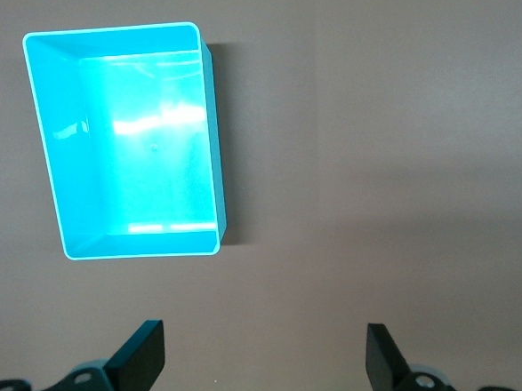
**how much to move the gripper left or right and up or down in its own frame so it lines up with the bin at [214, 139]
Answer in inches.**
left: 4.1 inches; up: 5.7 inches

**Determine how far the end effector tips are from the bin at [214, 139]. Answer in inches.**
approx. 16.8 inches

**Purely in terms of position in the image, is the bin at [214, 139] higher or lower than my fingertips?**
higher

